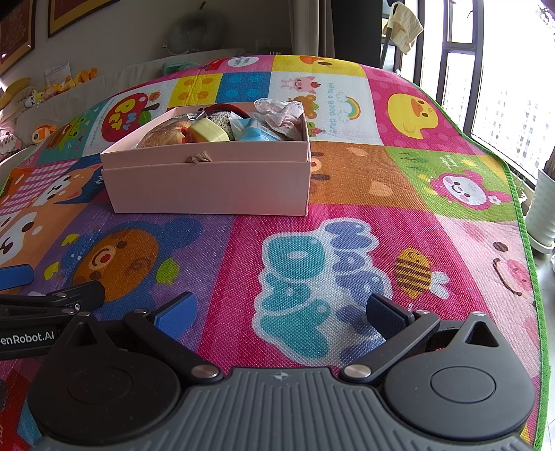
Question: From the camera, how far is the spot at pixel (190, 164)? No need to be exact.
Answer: 0.20 meters

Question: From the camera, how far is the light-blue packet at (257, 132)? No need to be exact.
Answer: 0.23 meters

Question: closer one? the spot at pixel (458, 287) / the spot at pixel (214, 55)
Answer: The spot at pixel (458, 287)

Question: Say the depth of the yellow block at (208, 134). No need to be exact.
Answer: 0.19 meters

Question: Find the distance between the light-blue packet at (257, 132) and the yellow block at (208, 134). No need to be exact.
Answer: 0.05 meters

